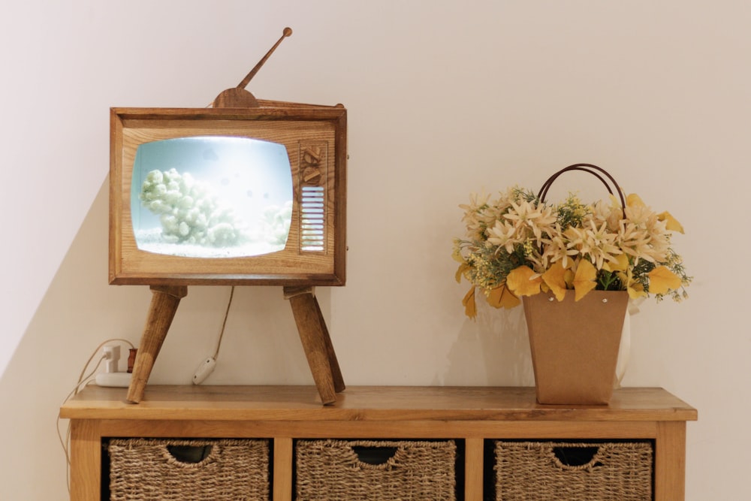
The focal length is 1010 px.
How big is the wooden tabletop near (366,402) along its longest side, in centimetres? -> 104.3 cm
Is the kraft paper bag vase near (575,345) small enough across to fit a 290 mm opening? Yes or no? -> yes
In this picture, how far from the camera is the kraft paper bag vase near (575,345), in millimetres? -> 1678 mm
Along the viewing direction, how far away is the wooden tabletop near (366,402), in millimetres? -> 1698 mm
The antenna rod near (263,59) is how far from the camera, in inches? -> 67.6 in
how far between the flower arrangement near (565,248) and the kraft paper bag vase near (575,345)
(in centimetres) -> 17.1 cm
